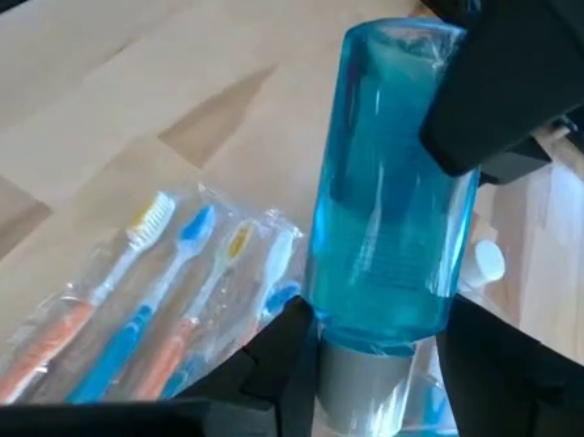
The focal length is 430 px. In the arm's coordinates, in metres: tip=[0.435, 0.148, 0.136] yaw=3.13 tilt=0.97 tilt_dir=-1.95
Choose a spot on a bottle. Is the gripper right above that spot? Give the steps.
Bottle: at (393, 207)
Spot straight below the gripper: (382, 307)
Gap right in the picture ~ -0.017 m (as if seen from straight overhead; perspective puts the point's pixel right of the landing spot)
Gap up in the picture ~ 0.007 m
Picture right, in the arm's axes = (cos(yaw), sin(yaw)) = (cos(3.13), sin(3.13)) = (-1.000, 0.012)
Picture up, in the arm's axes = (-sin(yaw), cos(yaw)) = (-0.012, -1.000)
Move = gap right * picture right + gap up * picture up = -0.017 * (-1.000, 0.012) + 0.007 * (-0.012, -1.000) = (0.017, -0.007) m
Target = tip + move = (0.435, 0.148) + (0.017, -0.007) = (0.452, 0.141) m
Length of the move = sqrt(0.017**2 + (-0.007)**2) = 0.018 m
Lined up (within 0.02 m)? 0.018 < 0.02, so yes
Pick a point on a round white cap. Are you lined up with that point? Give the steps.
Round white cap: at (362, 378)
Spot straight below the gripper: (382, 307)
Gap right in the picture ~ -0.012 m
Gap up in the picture ~ -0.020 m
Picture right, in the arm's axes = (cos(yaw), sin(yaw)) = (cos(3.13), sin(3.13)) = (-1.000, 0.012)
Picture up, in the arm's axes = (-sin(yaw), cos(yaw)) = (-0.012, -1.000)
Move = gap right * picture right + gap up * picture up = -0.012 * (-1.000, 0.012) + (-0.020) * (-0.012, -1.000) = (0.012, 0.020) m
Target = tip + move = (0.435, 0.148) + (0.012, 0.020) = (0.447, 0.168) m
Length of the move = sqrt(0.012**2 + 0.020**2) = 0.023 m
Lined up (within 0.02 m)? 0.023 >= 0.02, so no
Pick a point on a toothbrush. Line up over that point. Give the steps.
Toothbrush: at (146, 229)
Spot straight below the gripper: (382, 307)
Gap right in the picture ~ -0.060 m
Gap up in the picture ~ 0.072 m
Picture right, in the arm's axes = (cos(yaw), sin(yaw)) = (cos(3.13), sin(3.13)) = (-1.000, 0.012)
Picture up, in the arm's axes = (-sin(yaw), cos(yaw)) = (-0.012, -1.000)
Move = gap right * picture right + gap up * picture up = -0.060 * (-1.000, 0.012) + 0.072 * (-0.012, -1.000) = (0.059, -0.073) m
Target = tip + move = (0.435, 0.148) + (0.059, -0.073) = (0.494, 0.075) m
Length of the move = sqrt(0.059**2 + (-0.073)**2) = 0.094 m
Lined up before the move (within 0.02 m)? 0.094 >= 0.02, so no
